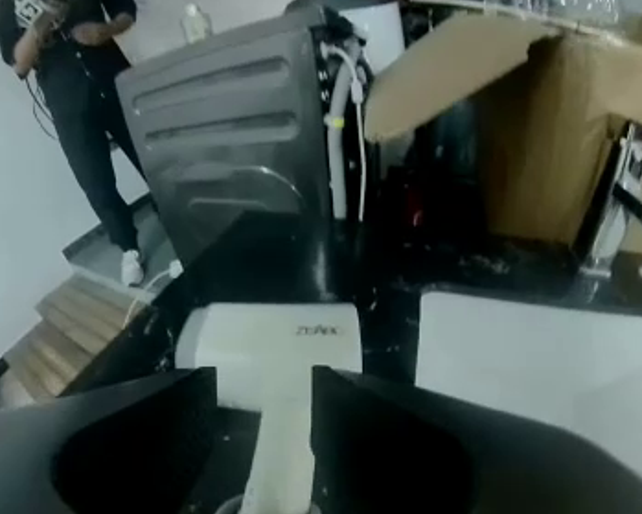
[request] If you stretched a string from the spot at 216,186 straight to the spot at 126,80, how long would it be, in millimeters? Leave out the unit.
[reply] 351
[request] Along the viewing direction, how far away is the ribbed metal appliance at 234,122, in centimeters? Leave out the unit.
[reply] 48.5
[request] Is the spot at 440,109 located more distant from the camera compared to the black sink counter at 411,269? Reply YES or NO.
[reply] NO
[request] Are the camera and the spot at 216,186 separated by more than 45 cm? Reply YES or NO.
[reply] YES
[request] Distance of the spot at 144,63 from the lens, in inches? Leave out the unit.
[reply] 17.4
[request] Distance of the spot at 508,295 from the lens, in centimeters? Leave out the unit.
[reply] 27.6
